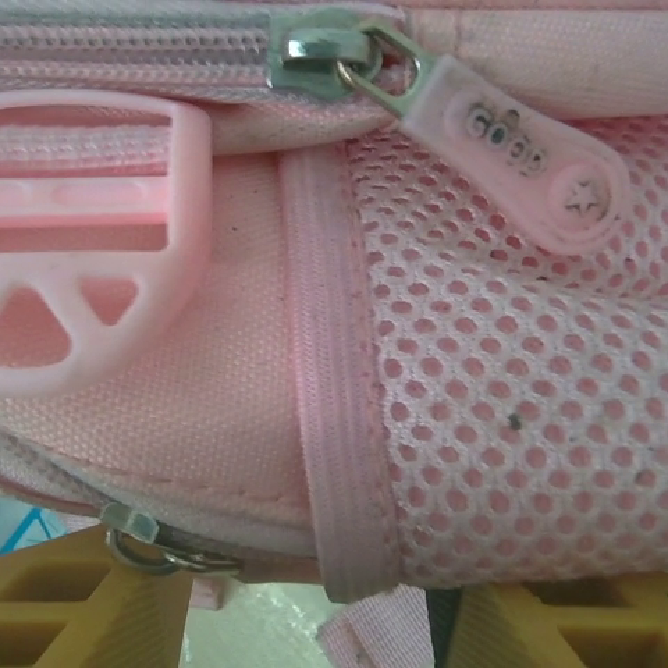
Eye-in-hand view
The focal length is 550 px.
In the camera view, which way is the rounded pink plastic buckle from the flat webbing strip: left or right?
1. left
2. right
1. left
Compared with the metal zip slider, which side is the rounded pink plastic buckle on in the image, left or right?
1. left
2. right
1. left
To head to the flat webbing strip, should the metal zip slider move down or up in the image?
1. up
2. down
2. down
